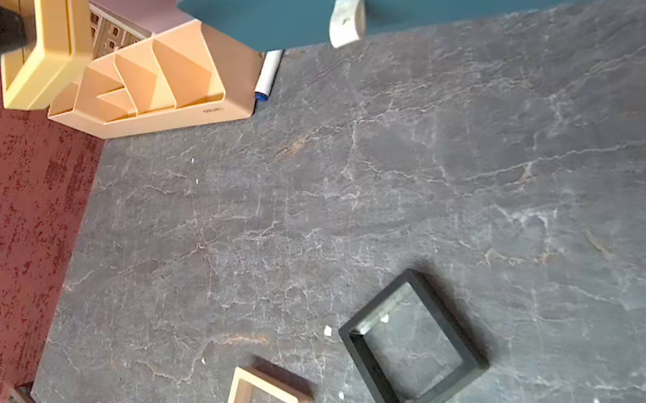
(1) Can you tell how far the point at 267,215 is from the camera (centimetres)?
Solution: I'd estimate 44.5 cm.
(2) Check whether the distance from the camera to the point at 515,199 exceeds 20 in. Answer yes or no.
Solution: no
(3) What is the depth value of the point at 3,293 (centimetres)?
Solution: It's about 63.1 cm away.
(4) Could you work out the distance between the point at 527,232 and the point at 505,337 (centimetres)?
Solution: I get 6.2 cm.
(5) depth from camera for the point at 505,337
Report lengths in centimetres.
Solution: Estimated at 31.2 cm.
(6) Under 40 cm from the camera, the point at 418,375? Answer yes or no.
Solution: yes
